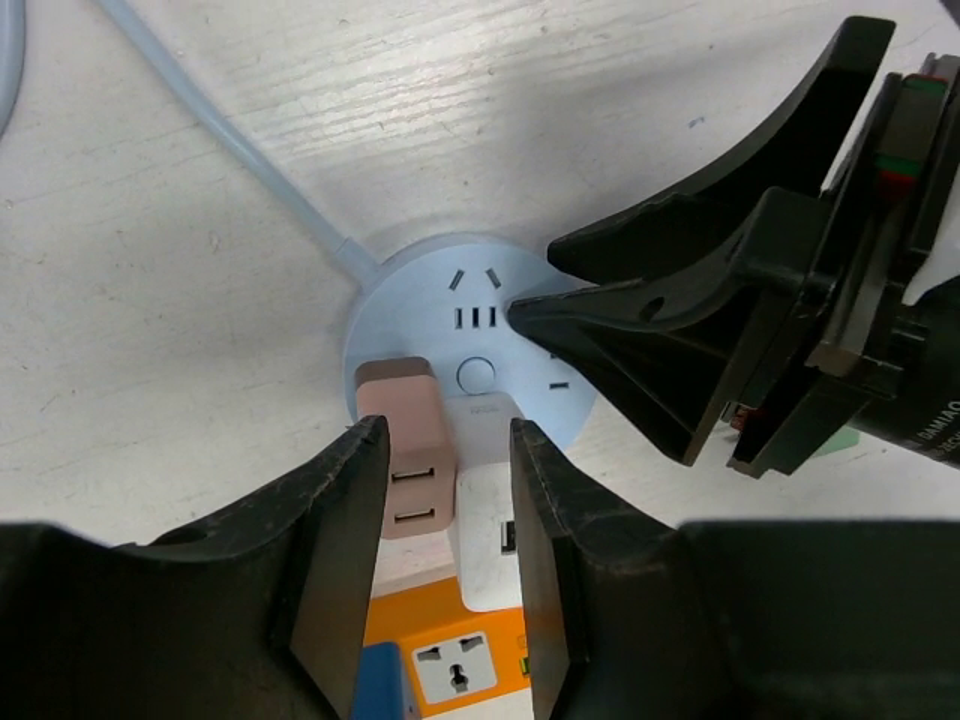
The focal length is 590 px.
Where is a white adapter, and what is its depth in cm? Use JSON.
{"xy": [482, 533], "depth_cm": 18.1}
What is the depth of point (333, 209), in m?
0.225
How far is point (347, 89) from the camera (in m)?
0.213
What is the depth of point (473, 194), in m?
0.232
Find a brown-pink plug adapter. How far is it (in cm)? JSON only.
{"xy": [398, 389], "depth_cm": 18.8}
